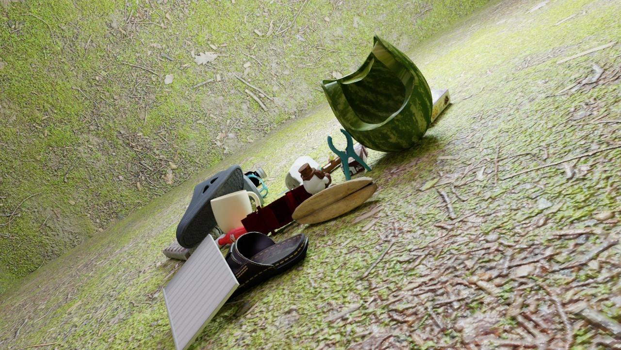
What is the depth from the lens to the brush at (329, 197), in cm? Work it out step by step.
Edge pixels: (294, 220), (375, 182)
Actual size parallel to the image plane ≈ 17.6 cm
Apparent size = √((375 - 294)² + (220 - 182)²) = 89 px
Focal length ≈ 450 px
Distance from the camera = focal length × actual size / apparent size = 450 × 17.6 / 89 = 89.0 cm
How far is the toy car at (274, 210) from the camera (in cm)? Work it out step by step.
Edge pixels: (247, 231), (305, 190)
Actual size parallel to the image plane ≈ 15.8 cm
Apparent size = √((305 - 247)² + (231 - 190)²) = 71 px
Distance from the camera = focal length × actual size / apparent size = 450 × 15.8 / 71 = 100.1 cm
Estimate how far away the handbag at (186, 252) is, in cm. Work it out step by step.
Edge pixels: (169, 258), (217, 225)
Actual size parallel to the image plane ≈ 16.2 cm
Apparent size = √((217 - 169)² + (258 - 225)²) = 58 px
Distance from the camera = focal length × actual size / apparent size = 450 × 16.2 / 58 = 125.7 cm
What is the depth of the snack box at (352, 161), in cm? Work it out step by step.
Edge pixels: (366, 150), (349, 178)
Actual size parallel to the image plane ≈ 8.2 cm
Apparent size = √((366 - 349)² + (178 - 150)²) = 33 px
Distance from the camera = focal length × actual size / apparent size = 450 × 8.2 / 33 = 111.8 cm
